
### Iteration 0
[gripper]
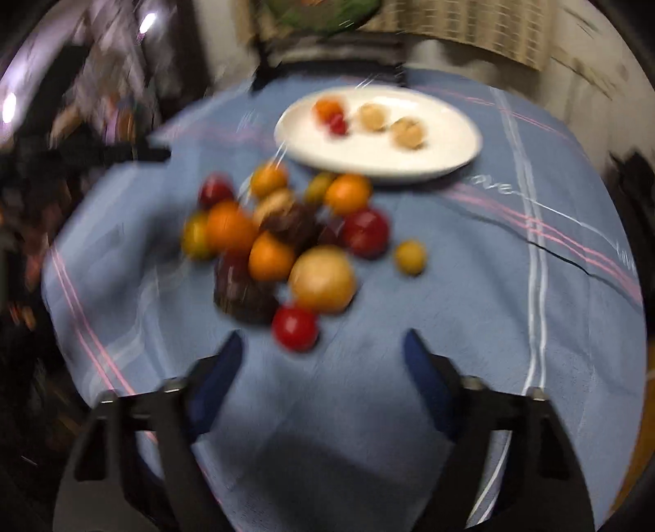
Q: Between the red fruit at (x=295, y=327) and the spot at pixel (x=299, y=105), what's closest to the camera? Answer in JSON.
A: {"answer": "red fruit at (x=295, y=327)"}

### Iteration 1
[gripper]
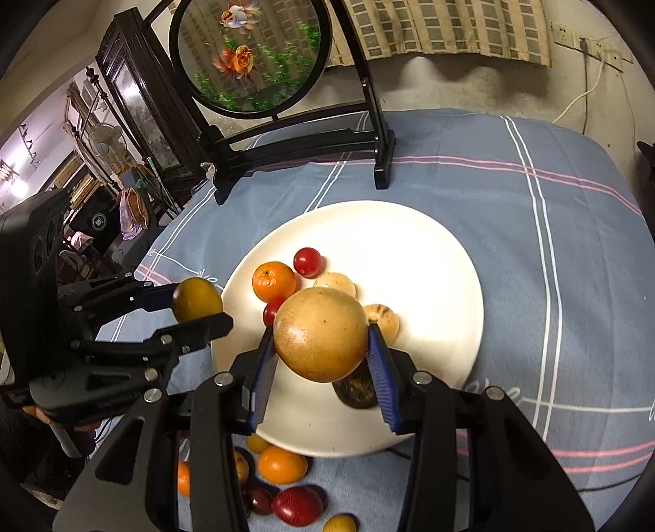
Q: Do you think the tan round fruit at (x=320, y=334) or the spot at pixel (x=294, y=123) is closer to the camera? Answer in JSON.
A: {"answer": "tan round fruit at (x=320, y=334)"}
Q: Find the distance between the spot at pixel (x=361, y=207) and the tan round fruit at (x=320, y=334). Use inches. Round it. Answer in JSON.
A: {"answer_in": 8}

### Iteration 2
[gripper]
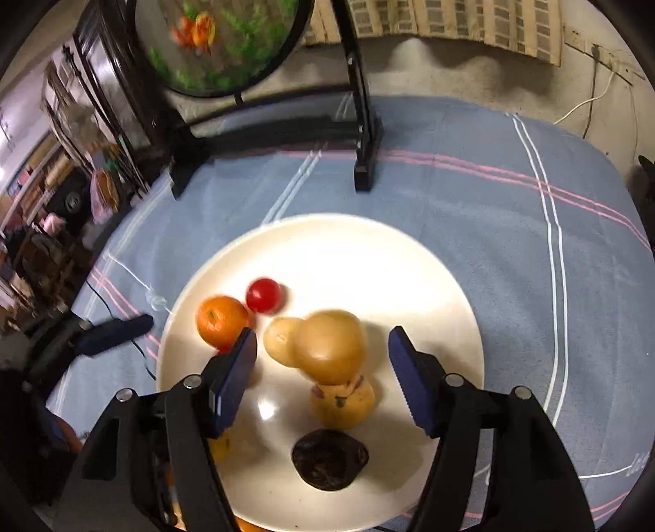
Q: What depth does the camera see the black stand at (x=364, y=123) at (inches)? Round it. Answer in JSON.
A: {"answer_in": 10}

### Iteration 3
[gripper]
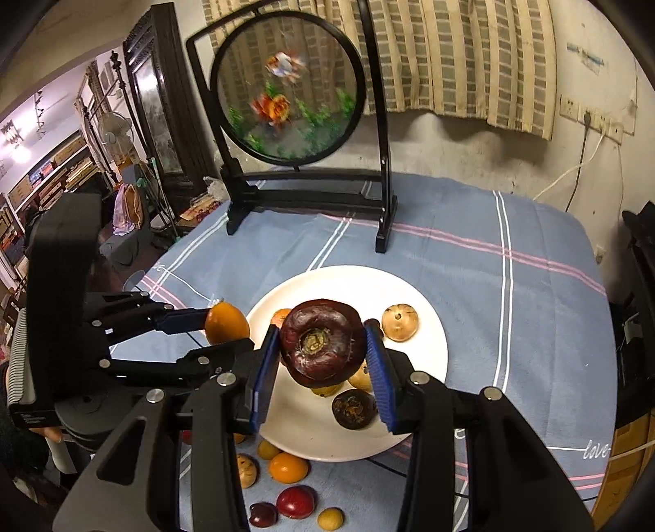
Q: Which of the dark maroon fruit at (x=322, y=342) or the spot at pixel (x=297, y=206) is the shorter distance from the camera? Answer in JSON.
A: {"answer": "dark maroon fruit at (x=322, y=342)"}
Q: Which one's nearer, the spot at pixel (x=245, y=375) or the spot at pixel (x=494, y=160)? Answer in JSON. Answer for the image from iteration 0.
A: {"answer": "spot at pixel (x=245, y=375)"}
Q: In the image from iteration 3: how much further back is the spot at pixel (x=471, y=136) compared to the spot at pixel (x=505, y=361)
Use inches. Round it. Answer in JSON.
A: {"answer_in": 21}
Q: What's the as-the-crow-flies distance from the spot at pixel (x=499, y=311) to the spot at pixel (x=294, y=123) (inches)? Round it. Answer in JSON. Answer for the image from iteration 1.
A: {"answer_in": 15}
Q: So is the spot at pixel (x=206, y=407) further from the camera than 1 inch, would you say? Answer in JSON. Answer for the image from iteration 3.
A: {"answer": true}
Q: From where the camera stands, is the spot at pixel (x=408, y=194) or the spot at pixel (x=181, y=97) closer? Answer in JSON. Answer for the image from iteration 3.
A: {"answer": "spot at pixel (x=408, y=194)"}
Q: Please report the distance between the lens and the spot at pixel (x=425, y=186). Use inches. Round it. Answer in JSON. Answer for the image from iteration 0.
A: {"answer_in": 9}
